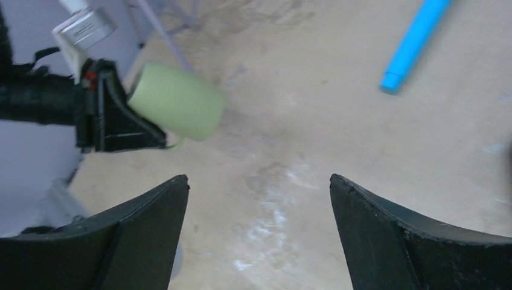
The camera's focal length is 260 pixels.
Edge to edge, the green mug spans 4 in.
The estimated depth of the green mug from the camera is 12 in.
